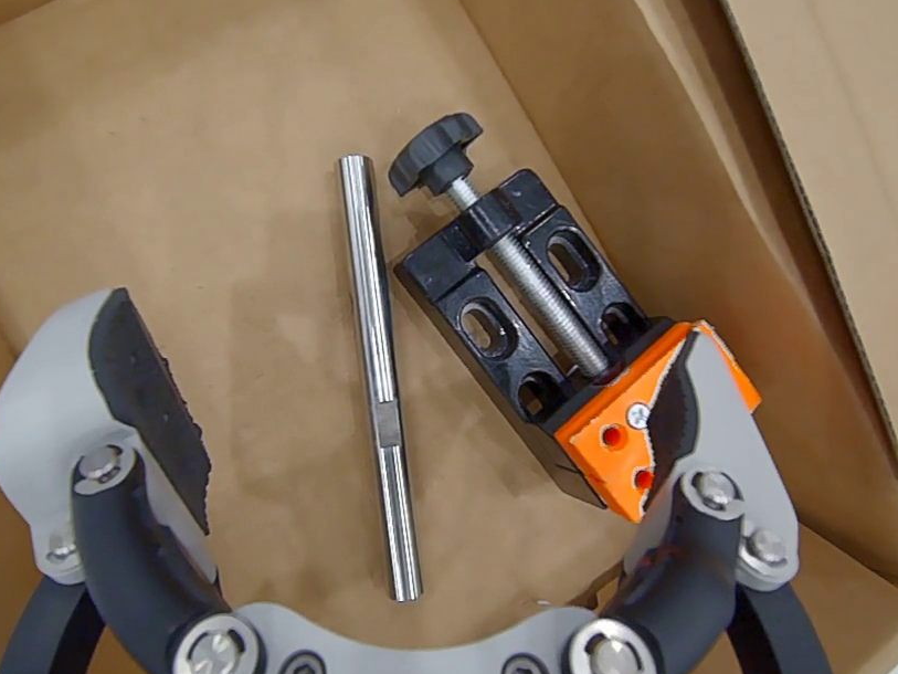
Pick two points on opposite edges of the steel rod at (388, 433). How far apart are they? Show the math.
True size ≈ 15.2 cm
Edges: (354, 155), (409, 602)
Apparent size = √((409 − 354)² + (602 − 155)²) = 450 px
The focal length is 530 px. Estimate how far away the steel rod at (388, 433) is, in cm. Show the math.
Depth = focal length × true size ÷ apparent size = 530 × 15.2 ÷ 450 = 17.9 cm
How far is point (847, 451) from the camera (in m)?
0.149
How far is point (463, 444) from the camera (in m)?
0.192
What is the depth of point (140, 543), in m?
0.069
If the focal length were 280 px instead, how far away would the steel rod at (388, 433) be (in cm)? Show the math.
Depth = focal length × true size ÷ apparent size = 280 × 15.2 ÷ 450 = 9.5 cm
